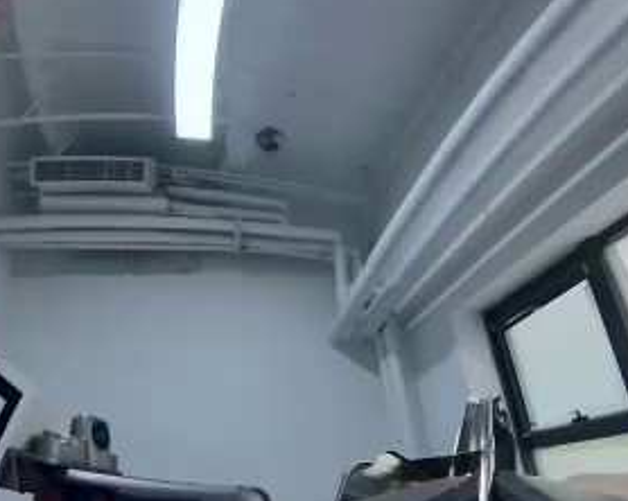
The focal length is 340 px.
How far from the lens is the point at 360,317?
252.3 centimetres

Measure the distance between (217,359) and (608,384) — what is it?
2608 mm

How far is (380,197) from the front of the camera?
303.7 cm

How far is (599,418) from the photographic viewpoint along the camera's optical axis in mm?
1064

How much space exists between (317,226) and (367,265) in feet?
3.914

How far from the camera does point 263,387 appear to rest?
102.16 inches

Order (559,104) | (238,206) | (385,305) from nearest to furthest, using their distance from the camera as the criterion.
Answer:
(559,104) → (385,305) → (238,206)

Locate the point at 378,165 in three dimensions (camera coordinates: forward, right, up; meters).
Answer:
(3.063, 0.530, 0.757)

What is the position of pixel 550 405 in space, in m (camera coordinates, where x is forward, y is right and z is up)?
(1.441, 1.245, -0.869)

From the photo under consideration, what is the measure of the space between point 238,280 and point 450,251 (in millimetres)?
1888

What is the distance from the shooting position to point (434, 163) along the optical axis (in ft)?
4.114

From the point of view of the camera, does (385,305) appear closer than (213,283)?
Yes

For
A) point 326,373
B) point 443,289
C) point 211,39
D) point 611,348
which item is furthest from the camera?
point 326,373

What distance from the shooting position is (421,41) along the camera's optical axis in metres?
2.071

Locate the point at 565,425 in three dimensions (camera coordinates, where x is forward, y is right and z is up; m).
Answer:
(1.271, 1.231, -0.920)

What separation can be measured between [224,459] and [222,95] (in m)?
2.446

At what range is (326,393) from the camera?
261.3 centimetres

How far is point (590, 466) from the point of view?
107.5 centimetres

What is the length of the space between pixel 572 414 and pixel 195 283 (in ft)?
9.457

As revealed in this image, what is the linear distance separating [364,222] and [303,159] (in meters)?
0.786

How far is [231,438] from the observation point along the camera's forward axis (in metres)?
2.364

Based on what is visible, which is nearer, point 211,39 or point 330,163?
point 211,39

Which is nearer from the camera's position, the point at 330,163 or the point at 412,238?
the point at 412,238
